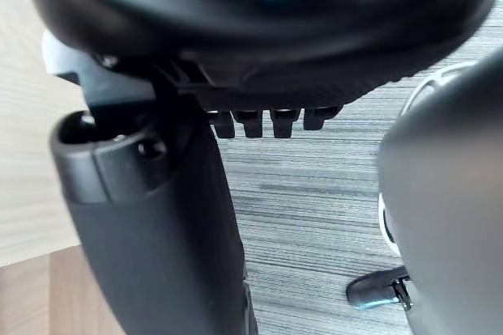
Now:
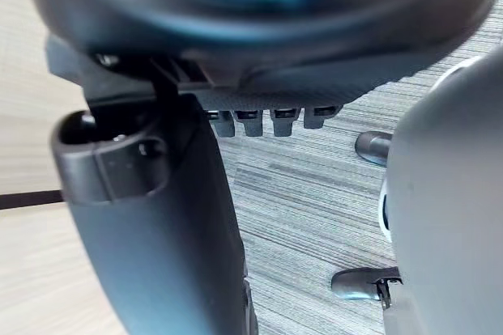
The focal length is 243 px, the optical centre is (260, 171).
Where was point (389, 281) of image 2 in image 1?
[404, 279]
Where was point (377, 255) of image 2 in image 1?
[385, 256]
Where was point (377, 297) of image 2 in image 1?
[396, 299]
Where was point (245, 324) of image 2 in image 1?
on the gripper
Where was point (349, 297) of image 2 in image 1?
[367, 306]
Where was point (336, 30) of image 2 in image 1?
on the gripper
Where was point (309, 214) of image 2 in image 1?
[310, 228]
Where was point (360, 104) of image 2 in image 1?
hidden
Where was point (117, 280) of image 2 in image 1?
on the gripper
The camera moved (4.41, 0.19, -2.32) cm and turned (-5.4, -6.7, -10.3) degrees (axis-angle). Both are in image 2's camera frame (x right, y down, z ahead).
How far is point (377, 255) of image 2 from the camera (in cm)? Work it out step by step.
Match in image 1: (385, 256)
Lens distortion: small
With the camera's turn undone = (385, 256) rotated by (5.4, 6.7, 10.3) degrees = (402, 260)
Parallax in x = 402 - 377 = 25 px
Pixels from centre = 402 - 260 = 142 px
Depth = (focal length * move right - pixels from centre * move ahead) / parallax = (243 * 4.41 - 142 * (-2.32)) / 25 = (1071.63 - (-329.44)) / 25 = 1401.07 / 25 = 56.0 cm
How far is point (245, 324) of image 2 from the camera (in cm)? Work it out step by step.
Match in image 1: it moves with the camera, so can't triangulate
Depth ~ 8.5 cm
